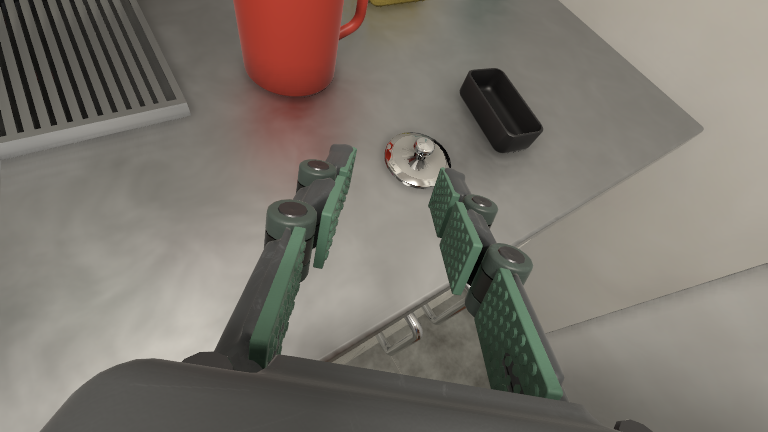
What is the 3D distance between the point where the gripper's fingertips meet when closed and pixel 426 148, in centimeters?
16.1

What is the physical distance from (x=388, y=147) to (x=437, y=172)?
5.3cm

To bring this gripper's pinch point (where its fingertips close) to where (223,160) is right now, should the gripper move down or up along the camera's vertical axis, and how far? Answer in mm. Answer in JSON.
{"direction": "up", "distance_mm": 37}

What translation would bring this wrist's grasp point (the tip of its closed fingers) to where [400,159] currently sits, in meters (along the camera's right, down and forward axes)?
(0.011, -0.043, 0.161)

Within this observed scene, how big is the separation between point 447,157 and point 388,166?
6.4 cm

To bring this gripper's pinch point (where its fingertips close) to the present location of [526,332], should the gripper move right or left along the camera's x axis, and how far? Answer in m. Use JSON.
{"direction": "right", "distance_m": 0.031}

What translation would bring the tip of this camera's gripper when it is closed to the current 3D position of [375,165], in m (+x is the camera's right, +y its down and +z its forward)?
(-0.013, -0.038, 0.160)

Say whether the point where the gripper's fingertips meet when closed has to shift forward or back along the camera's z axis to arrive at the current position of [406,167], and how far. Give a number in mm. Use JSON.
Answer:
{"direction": "forward", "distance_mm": 158}

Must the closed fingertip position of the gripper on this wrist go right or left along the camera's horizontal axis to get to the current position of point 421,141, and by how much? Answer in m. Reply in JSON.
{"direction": "right", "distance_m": 0.030}

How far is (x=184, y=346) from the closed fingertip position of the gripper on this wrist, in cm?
17.3

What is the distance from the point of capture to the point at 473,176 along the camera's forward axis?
1.151 feet

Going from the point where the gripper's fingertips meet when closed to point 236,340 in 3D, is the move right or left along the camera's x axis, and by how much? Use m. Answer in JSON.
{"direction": "left", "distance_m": 0.036}

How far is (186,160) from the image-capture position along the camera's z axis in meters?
0.29

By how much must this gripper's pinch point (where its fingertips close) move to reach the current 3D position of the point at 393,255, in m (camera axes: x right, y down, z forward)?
(0.003, 0.043, 0.118)

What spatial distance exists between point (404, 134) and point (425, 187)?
64mm

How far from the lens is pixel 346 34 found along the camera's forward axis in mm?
365

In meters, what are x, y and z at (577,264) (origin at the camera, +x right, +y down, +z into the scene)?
(0.471, 0.118, 0.844)

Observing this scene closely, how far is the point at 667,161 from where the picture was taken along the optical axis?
1.991ft

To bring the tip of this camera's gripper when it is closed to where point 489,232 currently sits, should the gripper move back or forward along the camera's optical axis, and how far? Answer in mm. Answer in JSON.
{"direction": "back", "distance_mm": 36}

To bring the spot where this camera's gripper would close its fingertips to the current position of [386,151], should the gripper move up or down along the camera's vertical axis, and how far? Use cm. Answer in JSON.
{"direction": "up", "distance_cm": 5.2}
